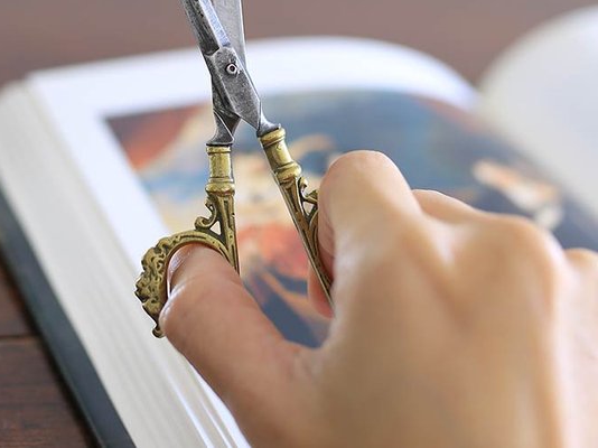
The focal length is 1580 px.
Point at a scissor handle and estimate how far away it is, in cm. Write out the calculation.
Location: (198, 235)
Endpoints: (147, 311), (230, 148)
Size in pixels = sqrt((230 - 147)^2 + (311 - 148)^2) = 183 px
Physical size ≈ 4.4 cm
Distance from the camera = focal length * physical size / size in pixels = 1580 * 4.4 / 183 = 38.0 cm
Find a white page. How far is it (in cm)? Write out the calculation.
Location: (190, 85)
Endpoints: (66, 149), (442, 65)
Size in pixels = sqrt((442 - 66)^2 + (149 - 65)^2) = 385 px
Physical size ≈ 13.5 cm
Distance from the camera = focal length * physical size / size in pixels = 1580 * 13.5 / 385 = 55.4 cm
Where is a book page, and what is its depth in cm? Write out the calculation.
Location: (180, 89)
Endpoints: (86, 183), (463, 82)
Size in pixels = sqrt((463 - 86)^2 + (183 - 82)^2) = 390 px
Physical size ≈ 13.2 cm
Distance from the camera = focal length * physical size / size in pixels = 1580 * 13.2 / 390 = 53.5 cm
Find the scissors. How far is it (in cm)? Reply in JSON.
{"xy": [226, 108], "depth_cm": 39.1}
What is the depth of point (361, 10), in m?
0.701
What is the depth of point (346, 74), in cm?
58.0
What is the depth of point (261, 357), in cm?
34.6
